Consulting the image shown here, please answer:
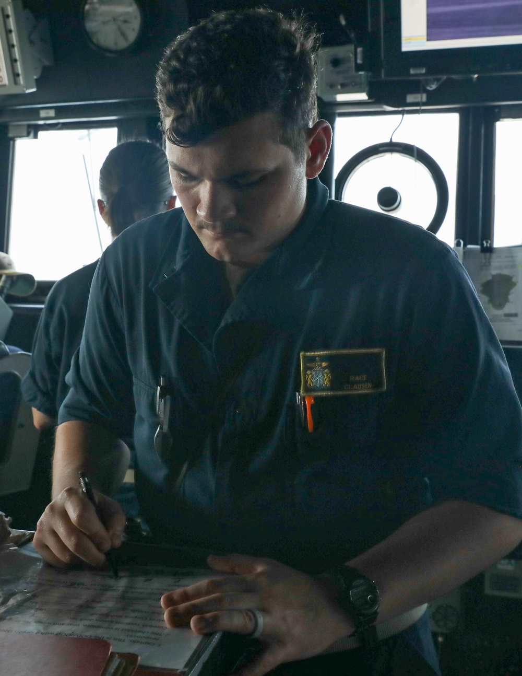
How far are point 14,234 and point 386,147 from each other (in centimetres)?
203

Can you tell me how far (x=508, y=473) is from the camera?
83 centimetres

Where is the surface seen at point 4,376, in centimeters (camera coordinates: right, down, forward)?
(-99, 15, 243)

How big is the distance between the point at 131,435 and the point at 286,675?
0.50 meters

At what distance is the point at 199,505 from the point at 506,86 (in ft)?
7.26

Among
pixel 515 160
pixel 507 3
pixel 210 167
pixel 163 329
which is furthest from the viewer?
pixel 515 160

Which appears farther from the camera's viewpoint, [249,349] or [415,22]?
[415,22]

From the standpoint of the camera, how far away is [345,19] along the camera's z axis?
2432mm

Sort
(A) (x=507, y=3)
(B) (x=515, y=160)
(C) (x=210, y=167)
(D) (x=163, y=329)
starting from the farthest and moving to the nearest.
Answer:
(B) (x=515, y=160), (A) (x=507, y=3), (D) (x=163, y=329), (C) (x=210, y=167)

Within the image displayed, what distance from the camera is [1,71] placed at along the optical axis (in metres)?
2.89

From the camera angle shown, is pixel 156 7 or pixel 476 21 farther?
pixel 156 7

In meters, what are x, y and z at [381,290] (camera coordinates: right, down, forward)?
(0.18, -0.07, 0.96)

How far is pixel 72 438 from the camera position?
105cm

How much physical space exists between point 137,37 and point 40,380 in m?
1.74

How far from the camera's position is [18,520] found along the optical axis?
8.57 ft

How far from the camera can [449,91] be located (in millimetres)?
2506

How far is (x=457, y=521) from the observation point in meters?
0.81

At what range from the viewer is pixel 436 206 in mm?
2457

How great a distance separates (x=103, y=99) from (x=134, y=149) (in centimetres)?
117

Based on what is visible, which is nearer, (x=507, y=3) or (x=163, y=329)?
(x=163, y=329)

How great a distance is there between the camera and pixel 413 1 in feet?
7.09

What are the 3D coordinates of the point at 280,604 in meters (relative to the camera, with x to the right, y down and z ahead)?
(0.02, 0.28, 0.67)

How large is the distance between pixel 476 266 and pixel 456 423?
1592mm
